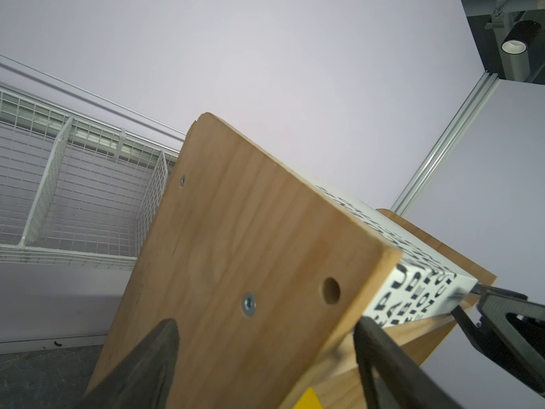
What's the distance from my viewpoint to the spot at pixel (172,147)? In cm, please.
36.2 cm
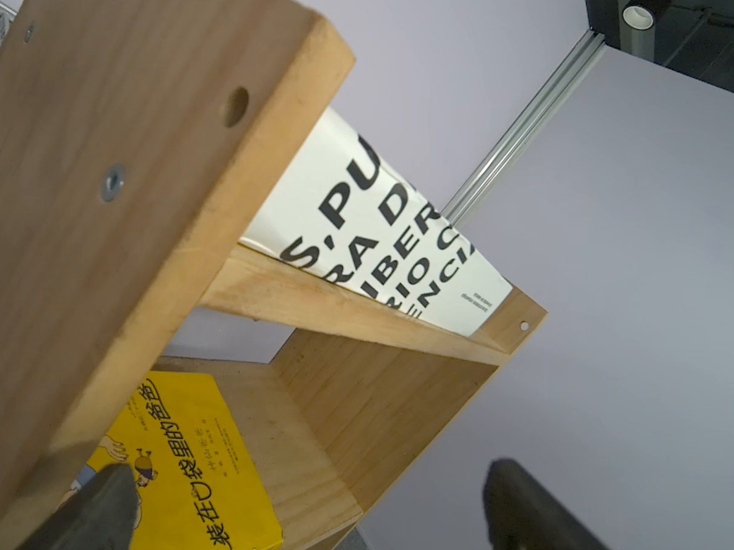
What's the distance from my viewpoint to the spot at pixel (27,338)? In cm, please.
10.3 cm
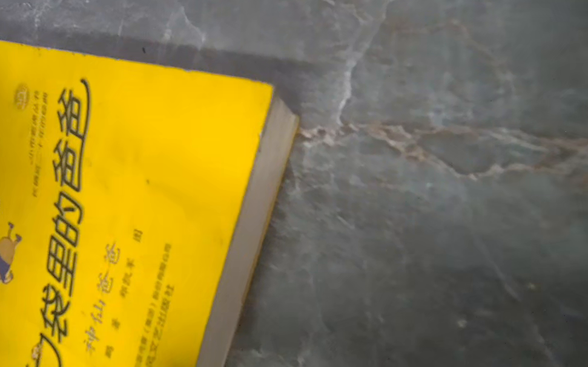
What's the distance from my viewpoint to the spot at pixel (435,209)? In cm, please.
10.5 cm
